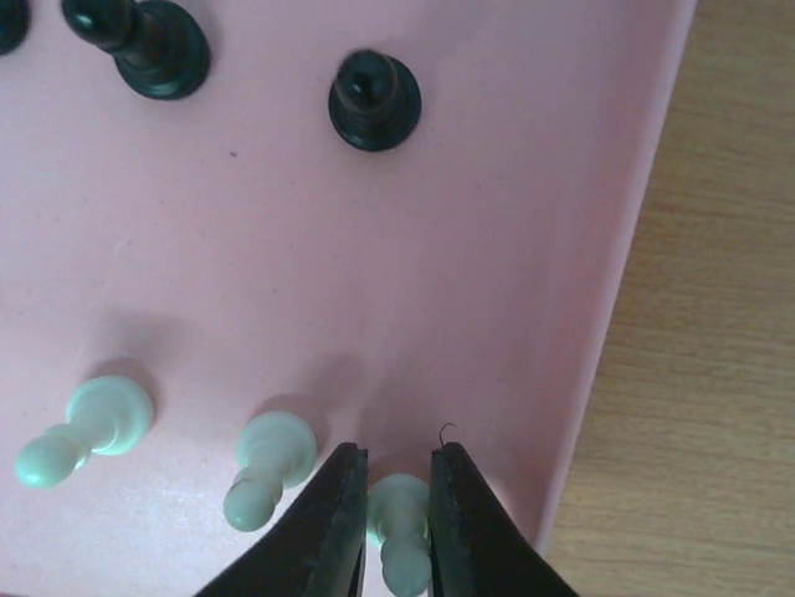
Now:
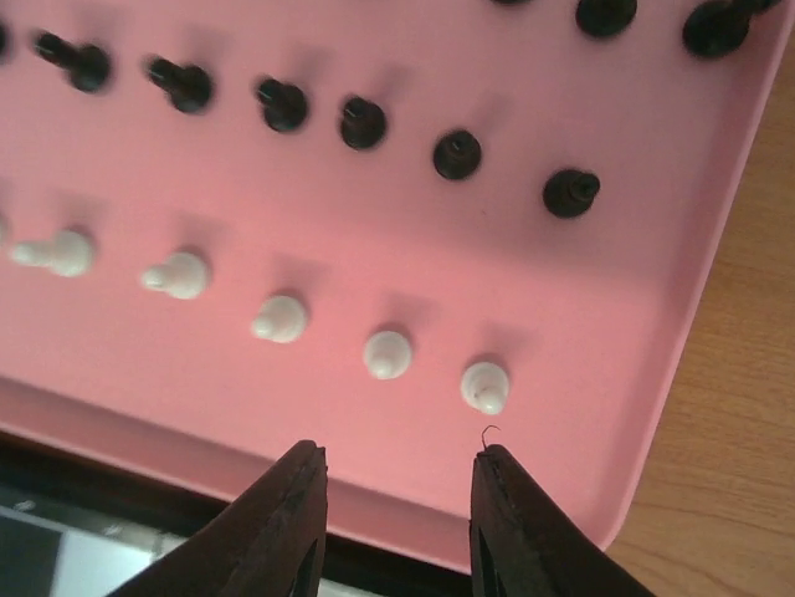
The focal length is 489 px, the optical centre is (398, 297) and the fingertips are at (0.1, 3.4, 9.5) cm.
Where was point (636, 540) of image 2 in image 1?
out of view
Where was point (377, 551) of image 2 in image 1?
out of view
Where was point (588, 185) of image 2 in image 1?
[369, 78]
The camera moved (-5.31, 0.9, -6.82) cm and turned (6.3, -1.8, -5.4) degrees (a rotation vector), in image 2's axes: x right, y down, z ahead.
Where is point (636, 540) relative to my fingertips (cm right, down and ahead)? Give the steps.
Same point in image 1: out of view, so can't triangulate
Depth by eye ≈ 16.7 cm
Right of the camera ≈ 8.3 cm
Down from the camera ≈ 8.4 cm
From the fingertips = (right, down, depth) - fingertips = (8.3, 8.4, 16.7) - (0.1, 3.4, 9.5) = (8.2, 5.0, 7.2) cm
Would the fingertips close on that exact spot? no
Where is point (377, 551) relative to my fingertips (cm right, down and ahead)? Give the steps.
Same point in image 1: out of view, so can't triangulate
Depth by eye ≈ 16.8 cm
Right of the camera = (x - centre x) × depth / focal length = (377 - 398) × 16.8 / 489 = -0.7 cm
Down from the camera = (y - centre y) × depth / focal length = (551 - 297) × 16.8 / 489 = 8.7 cm
From the fingertips = (right, down, depth) - fingertips = (-0.7, 8.7, 16.8) - (0.1, 3.4, 9.5) = (-0.8, 5.3, 7.3) cm
Would the fingertips close on that exact spot? no
